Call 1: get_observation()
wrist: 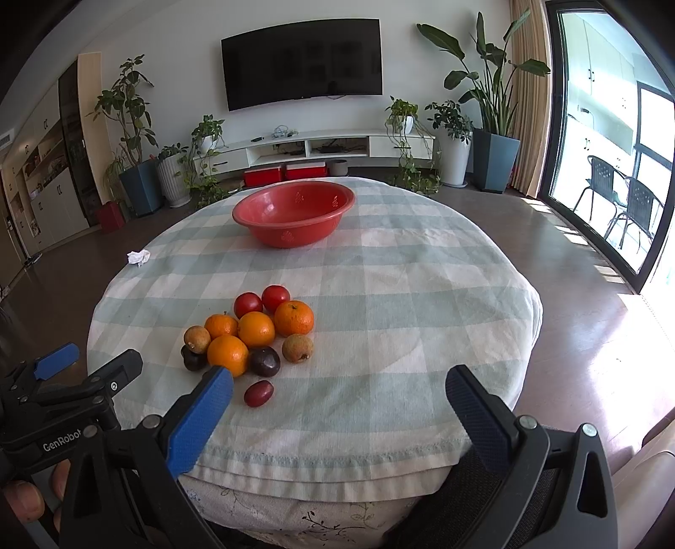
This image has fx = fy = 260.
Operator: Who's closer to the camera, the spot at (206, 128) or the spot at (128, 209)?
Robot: The spot at (206, 128)
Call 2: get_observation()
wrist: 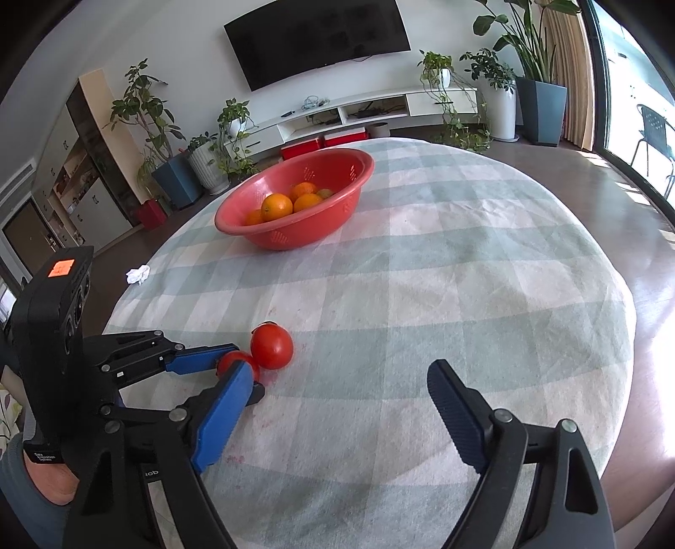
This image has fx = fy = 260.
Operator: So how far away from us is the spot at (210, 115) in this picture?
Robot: 177.1 cm
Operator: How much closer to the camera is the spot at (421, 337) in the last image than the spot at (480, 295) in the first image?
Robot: 11.3 cm
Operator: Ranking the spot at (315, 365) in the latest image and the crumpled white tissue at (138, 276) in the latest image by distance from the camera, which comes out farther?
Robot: The crumpled white tissue at (138, 276) in the latest image
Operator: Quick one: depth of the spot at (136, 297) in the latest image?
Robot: 32.9 cm
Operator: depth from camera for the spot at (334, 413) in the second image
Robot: 15.0 cm
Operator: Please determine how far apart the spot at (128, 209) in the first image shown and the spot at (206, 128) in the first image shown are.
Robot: 131.2 cm
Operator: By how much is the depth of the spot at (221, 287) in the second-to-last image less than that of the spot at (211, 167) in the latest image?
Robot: 158.5 cm
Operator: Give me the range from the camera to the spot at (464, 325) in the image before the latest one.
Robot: 25.2 cm
